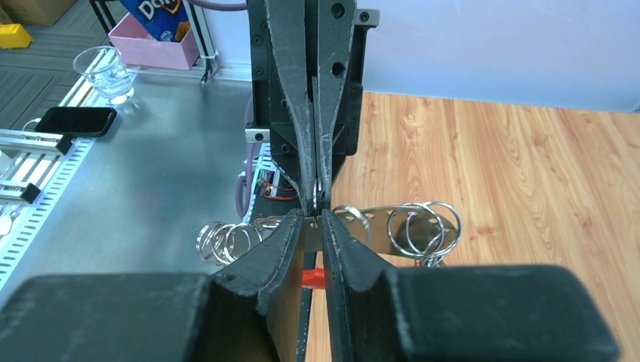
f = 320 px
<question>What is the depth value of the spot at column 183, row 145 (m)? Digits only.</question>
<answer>0.64</answer>
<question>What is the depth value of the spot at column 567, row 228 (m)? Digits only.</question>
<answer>0.55</answer>
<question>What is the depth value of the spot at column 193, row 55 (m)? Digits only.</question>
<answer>0.76</answer>
